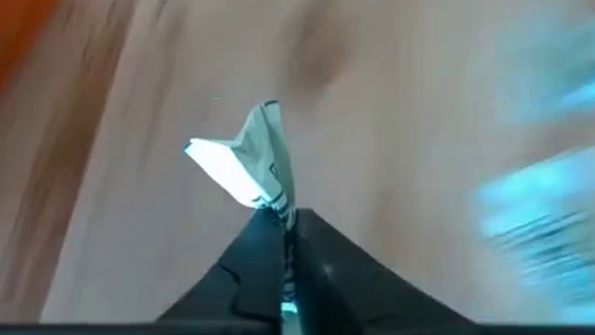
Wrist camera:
Any idea how far the surface at x=85, y=74 is from the surface at x=558, y=68 (centimetres)? Round it.
About 16 cm.

How far back from the lens is the surface at x=558, y=68 (centimetres)? Round it.
About 16 cm.

Report the depth value at the surface at x=103, y=301. Answer in centimetres. Round it.
About 13 cm.

Based on this photo, what's the distance between the surface at x=60, y=126 and the surface at x=581, y=263 (centimetres)? Round it.
About 16 cm.

What's the length of the vector from the surface at x=491, y=171 to the surface at x=359, y=57 (centimetres)? Round it.
About 5 cm.

How far from the camera would you say the surface at x=85, y=74 is (centimetres)? Round it.
About 14 cm.

